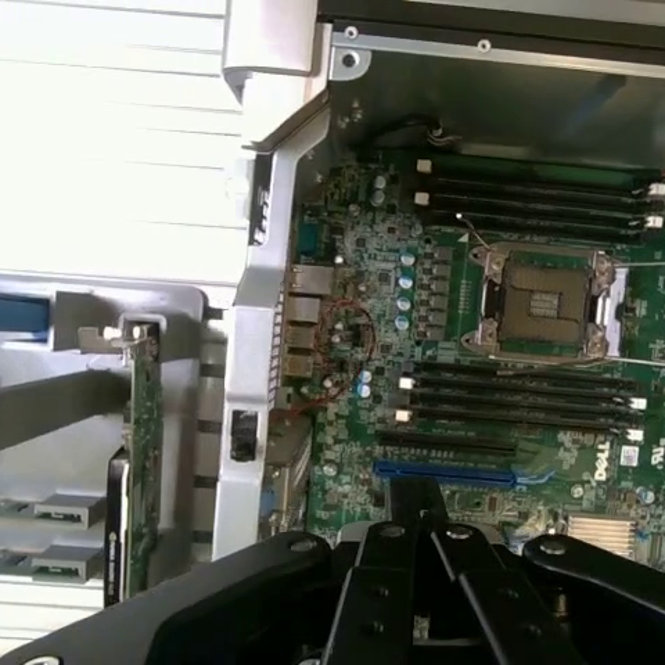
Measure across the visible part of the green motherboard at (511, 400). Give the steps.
Physical size ≈ 24.4 cm
Edges: (497, 528), (537, 164)
Size in pixels = sqrt((537 - 497)^2 + (528 - 164)^2) = 366 px
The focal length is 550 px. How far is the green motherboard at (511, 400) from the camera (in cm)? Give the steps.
Depth = focal length * physical size / size in pixels = 550 * 24.4 / 366 = 36.7 cm
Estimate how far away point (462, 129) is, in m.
0.33
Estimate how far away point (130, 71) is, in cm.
36.4
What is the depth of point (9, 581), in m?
0.36
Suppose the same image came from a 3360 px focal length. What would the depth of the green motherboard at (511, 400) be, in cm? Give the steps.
Depth = focal length * physical size / size in pixels = 3360 * 24.4 / 366 = 224.0 cm
